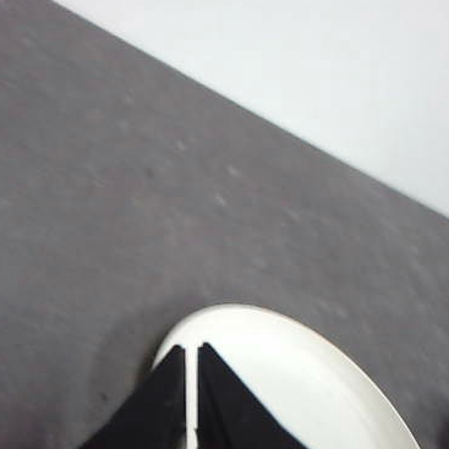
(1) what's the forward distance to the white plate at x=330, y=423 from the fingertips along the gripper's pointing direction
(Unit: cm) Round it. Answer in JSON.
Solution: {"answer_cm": 20}
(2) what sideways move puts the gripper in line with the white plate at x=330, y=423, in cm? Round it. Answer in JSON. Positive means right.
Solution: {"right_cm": 9}
